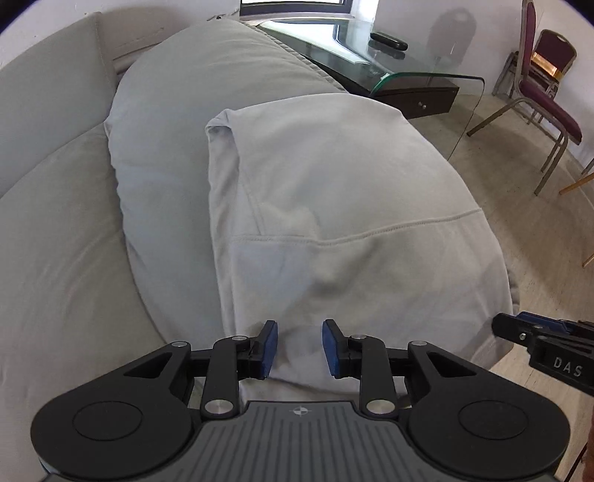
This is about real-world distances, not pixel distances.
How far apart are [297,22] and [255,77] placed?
0.578 meters

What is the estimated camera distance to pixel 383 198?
0.559ft

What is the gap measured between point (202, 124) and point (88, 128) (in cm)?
34.5

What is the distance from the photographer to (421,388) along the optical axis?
71 mm

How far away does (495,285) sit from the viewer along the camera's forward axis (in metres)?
0.171

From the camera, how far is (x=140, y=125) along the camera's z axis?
264 mm

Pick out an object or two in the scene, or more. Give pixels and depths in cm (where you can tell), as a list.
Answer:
- pale grey garment (334, 178): 17.7 cm
- sofa (56, 223)

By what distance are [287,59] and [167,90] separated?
0.527 feet

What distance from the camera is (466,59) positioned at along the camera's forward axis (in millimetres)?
978

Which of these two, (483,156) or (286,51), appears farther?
(483,156)

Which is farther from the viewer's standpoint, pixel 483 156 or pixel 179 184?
pixel 483 156

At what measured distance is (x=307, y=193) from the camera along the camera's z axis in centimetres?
17.5

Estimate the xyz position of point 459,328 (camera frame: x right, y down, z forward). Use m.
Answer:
(0.108, 0.048, 0.163)

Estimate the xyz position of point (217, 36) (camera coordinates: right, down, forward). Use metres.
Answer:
(-0.132, -0.349, 0.311)

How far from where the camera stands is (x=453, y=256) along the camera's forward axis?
16.4 centimetres

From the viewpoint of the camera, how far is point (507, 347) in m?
0.172

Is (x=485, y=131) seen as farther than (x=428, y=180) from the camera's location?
Yes

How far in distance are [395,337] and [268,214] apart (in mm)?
110
